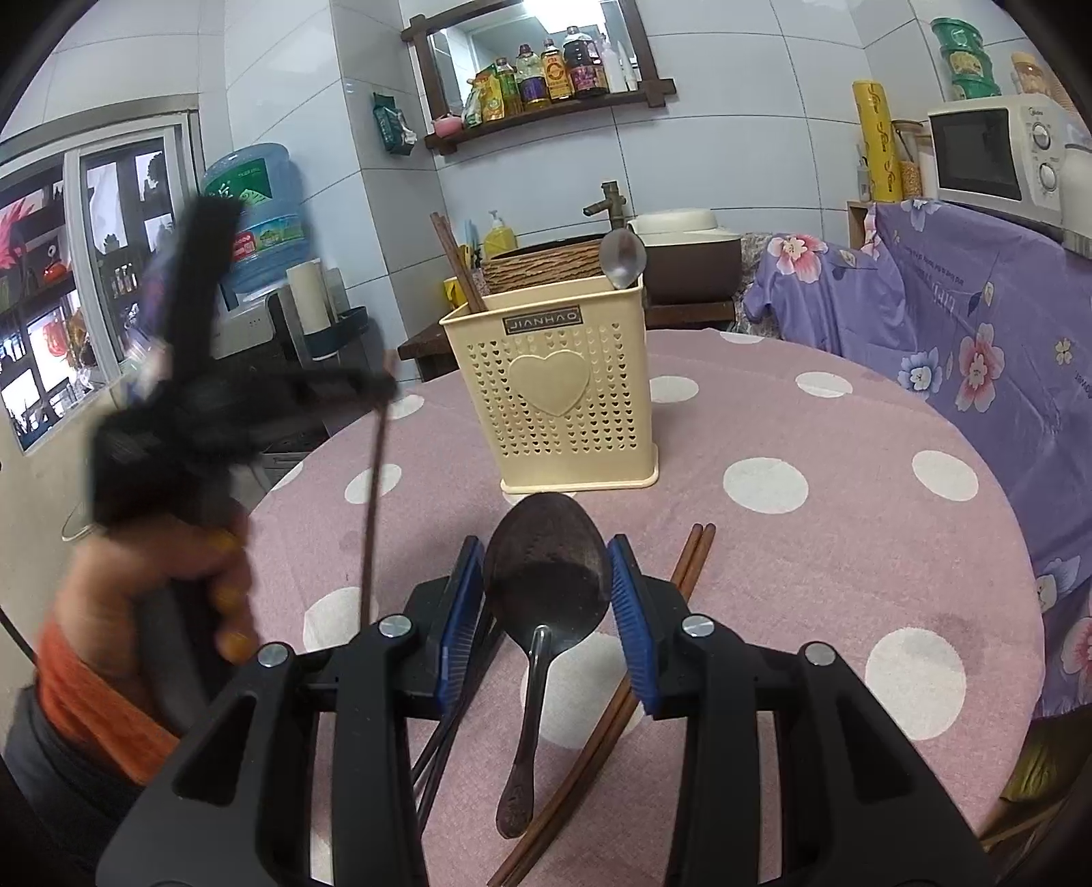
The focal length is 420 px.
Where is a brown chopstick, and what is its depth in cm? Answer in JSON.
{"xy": [605, 737], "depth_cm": 16.1}
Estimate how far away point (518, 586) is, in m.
0.11
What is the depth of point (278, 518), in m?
0.40
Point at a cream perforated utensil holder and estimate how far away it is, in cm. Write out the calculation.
Location: (555, 361)
Edges: (470, 394), (648, 379)
Span in the image = √((648 − 470)² + (394 − 379)²) = 179 px
Actual span ≈ 13.1 cm
Depth = focal length × actual span ÷ span in the image = 420 × 13.1 ÷ 179 = 30.7 cm
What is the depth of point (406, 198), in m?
1.00
